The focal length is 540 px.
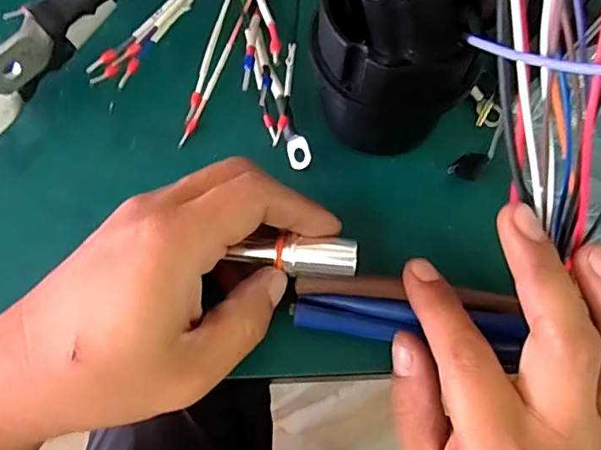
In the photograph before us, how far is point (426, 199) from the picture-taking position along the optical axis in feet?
0.88

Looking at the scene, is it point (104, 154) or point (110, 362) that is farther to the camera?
point (104, 154)

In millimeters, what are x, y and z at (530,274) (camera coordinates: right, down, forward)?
(77, 17, 177)

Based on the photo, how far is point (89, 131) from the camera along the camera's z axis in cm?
28.0

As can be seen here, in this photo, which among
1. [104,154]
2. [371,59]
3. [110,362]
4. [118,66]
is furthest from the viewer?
[104,154]

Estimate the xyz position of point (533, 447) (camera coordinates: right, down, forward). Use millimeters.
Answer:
(79, 76, 179)

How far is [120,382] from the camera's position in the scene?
0.18 m

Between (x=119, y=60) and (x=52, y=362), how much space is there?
135mm

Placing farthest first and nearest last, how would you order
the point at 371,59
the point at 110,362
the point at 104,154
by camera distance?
the point at 104,154 > the point at 371,59 > the point at 110,362

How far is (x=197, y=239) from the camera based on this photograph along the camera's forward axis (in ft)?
0.61

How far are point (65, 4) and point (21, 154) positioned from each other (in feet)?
0.25

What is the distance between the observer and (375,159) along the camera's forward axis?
27.8cm

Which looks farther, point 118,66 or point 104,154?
point 104,154

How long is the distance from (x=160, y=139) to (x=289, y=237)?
9.8cm

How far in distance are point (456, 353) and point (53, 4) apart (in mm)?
230

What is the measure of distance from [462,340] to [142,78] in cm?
20.6

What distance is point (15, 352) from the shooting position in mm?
183

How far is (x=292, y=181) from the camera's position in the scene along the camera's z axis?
271mm

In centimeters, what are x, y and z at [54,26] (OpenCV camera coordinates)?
(-11.3, -9.1, 25.1)

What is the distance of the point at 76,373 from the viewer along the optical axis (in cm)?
18.0

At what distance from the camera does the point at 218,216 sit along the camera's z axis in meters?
0.19

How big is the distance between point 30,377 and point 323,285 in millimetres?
116

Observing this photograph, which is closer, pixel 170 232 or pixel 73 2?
pixel 170 232
